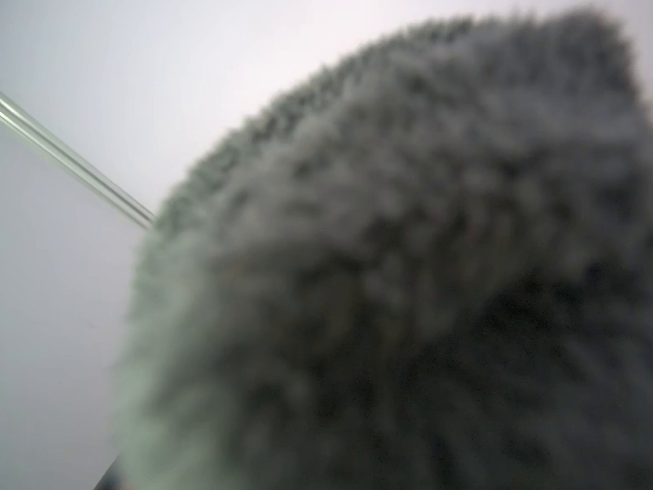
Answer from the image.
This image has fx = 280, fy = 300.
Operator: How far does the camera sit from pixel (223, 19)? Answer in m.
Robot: Approximately 0.487 m.
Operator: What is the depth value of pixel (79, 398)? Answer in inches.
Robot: It's 27.2 in away.
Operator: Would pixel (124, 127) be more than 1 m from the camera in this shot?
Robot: nope
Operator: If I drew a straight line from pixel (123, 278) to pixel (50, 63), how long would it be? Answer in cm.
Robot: Roughly 41.3 cm in a straight line.
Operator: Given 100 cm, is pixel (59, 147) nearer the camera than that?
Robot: yep
